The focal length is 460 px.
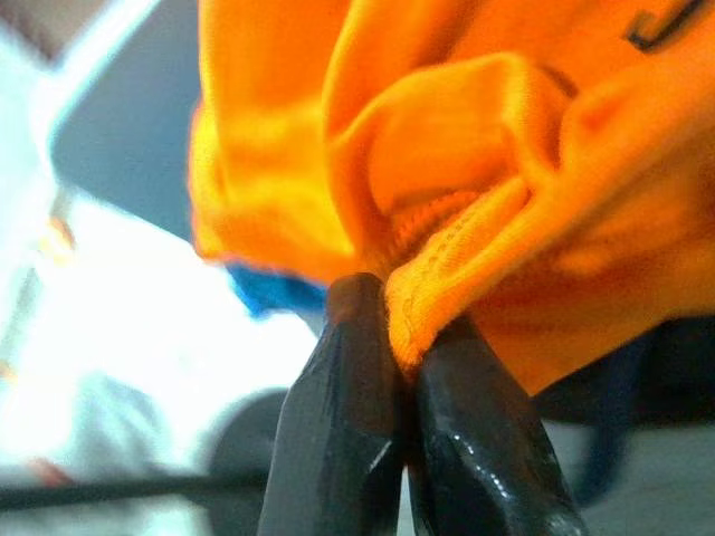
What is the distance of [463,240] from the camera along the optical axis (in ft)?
0.223

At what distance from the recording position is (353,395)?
6.0 centimetres

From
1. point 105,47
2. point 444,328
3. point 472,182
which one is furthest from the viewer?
point 105,47

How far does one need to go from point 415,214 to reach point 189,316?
88.1 centimetres

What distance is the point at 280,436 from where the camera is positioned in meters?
0.061

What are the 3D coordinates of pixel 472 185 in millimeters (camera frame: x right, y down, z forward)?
(22, -16, 89)

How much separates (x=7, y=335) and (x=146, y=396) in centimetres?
41.5

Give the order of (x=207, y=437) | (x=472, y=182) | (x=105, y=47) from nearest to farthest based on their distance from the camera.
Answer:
(x=472, y=182)
(x=105, y=47)
(x=207, y=437)

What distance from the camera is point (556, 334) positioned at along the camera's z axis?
0.099 meters

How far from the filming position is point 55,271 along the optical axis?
1.037m

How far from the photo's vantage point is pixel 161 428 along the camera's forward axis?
83.0 cm

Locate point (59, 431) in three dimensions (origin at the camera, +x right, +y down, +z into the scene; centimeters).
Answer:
(-58.1, 31.6, 87.2)

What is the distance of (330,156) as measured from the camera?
9.9 centimetres

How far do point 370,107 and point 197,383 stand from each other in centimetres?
85.0

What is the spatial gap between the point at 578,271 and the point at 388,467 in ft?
0.179

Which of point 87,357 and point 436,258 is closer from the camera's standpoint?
point 436,258

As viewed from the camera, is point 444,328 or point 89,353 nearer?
point 444,328

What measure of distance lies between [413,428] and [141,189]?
232 mm

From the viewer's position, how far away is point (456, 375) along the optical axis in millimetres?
62

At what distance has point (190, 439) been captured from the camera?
80.9 cm

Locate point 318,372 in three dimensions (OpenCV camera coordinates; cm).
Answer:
(-0.6, 1.5, 6.4)
